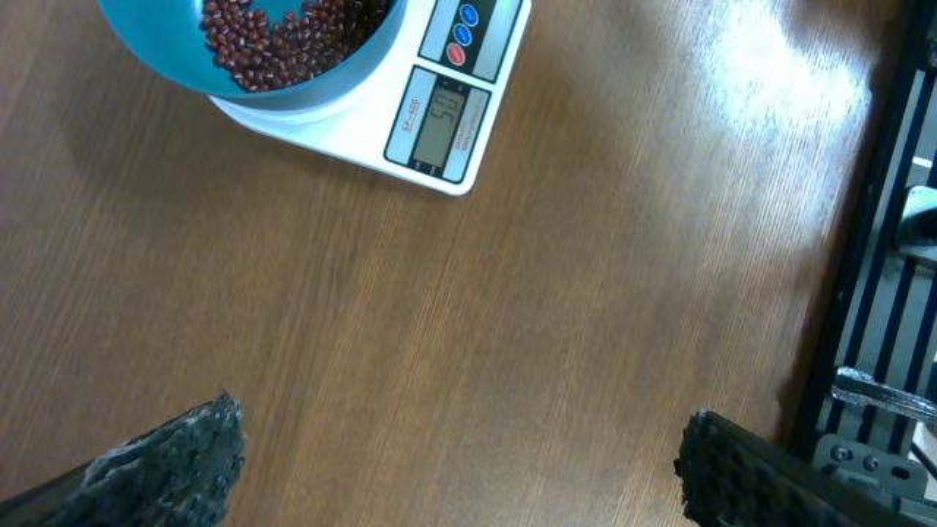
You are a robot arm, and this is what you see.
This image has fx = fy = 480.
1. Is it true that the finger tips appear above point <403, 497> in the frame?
yes
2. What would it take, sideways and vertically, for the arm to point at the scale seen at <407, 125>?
41 mm left, then 16 mm up
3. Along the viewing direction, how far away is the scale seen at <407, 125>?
approximately 318 mm
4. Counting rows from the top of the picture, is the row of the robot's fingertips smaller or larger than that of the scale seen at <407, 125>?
larger
